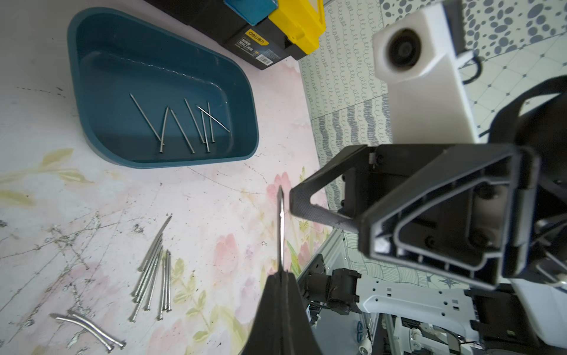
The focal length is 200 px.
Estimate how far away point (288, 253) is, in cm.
51.5
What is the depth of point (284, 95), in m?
0.591
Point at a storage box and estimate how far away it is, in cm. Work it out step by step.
Pixel: (123, 74)
Opposite edges: (74, 93), (246, 76)
Size in the image = √((246 − 74)² + (93 − 76)²) = 173 px
Real size ≈ 24.4 cm
Depth = focal length × real size ÷ size in the image = 200 × 24.4 ÷ 173 = 28.2 cm
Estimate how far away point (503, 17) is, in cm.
45.7
